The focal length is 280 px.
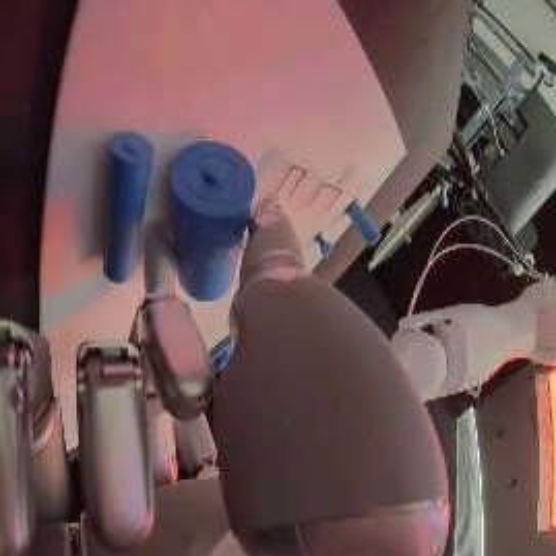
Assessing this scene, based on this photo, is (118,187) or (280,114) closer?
(118,187)

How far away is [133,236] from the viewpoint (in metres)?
0.096

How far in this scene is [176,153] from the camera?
10.1cm

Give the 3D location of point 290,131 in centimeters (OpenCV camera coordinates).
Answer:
(0.8, -6.3, 14.5)

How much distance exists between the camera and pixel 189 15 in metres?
0.067

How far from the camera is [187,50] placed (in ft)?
0.246

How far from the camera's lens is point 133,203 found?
8.4 centimetres

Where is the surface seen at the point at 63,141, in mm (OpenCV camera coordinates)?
(-61, -34, 62)

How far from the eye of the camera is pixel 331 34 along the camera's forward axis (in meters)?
0.115

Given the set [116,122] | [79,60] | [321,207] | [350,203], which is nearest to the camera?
[79,60]

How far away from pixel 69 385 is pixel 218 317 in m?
0.150

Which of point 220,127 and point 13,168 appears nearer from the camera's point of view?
point 13,168

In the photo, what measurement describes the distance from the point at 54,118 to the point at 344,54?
0.134 metres

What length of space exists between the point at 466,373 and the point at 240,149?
0.423 meters

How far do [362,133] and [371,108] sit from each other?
2.0cm

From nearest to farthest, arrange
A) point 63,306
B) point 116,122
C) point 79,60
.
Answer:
1. point 79,60
2. point 116,122
3. point 63,306

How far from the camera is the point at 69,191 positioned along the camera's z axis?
2.89 inches

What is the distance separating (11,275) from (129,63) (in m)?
0.077

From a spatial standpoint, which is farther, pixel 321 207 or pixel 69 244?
pixel 321 207

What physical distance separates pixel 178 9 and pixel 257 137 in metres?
0.068

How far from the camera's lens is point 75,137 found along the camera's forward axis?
65 millimetres

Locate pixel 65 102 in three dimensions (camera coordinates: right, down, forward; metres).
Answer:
(-0.055, -0.041, 0.056)

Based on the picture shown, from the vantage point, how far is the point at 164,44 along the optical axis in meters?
0.068
